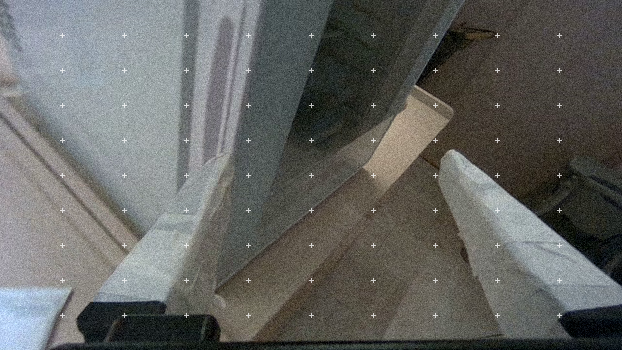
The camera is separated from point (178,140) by 0.22 meters.
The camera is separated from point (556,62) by 1.59 meters.
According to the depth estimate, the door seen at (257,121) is 0.19 meters from the camera.
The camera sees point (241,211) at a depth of 0.26 meters.
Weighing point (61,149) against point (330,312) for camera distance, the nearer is point (61,149).
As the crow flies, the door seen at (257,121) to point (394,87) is 0.30 meters.
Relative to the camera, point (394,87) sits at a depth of 0.43 meters.
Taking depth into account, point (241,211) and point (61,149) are 0.31 meters apart.
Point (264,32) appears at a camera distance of 0.15 meters.
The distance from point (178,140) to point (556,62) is 2.01 meters.
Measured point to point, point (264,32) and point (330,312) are 1.35 meters apart.
